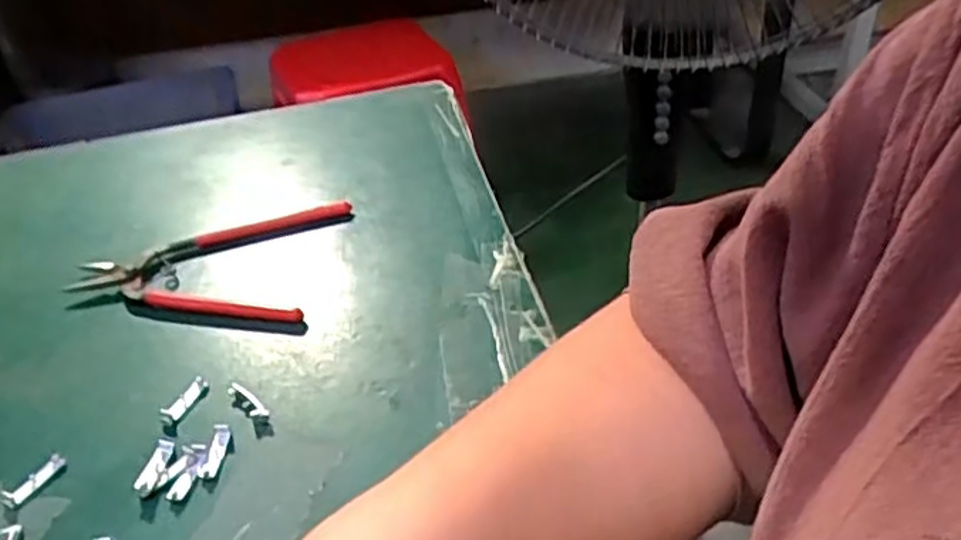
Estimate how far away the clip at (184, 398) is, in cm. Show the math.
Opposite edges: (163, 421), (207, 381)
Actual size across the line of sight: about 3.0 cm
Size in pixels = sqrt((207 - 163)^2 + (421 - 381)^2) = 59 px
Focal length: about 810 px
Distance = focal length * actual size / size in pixels = 810 * 3.0 / 59 = 41.2 cm
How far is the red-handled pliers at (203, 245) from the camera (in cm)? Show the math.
Opposite edges: (64, 288), (351, 219)
Actual size across the line of sight: about 17.9 cm
Size in pixels = sqrt((351 - 64)^2 + (288 - 219)^2) = 295 px
Distance = focal length * actual size / size in pixels = 810 * 17.9 / 295 = 49.1 cm
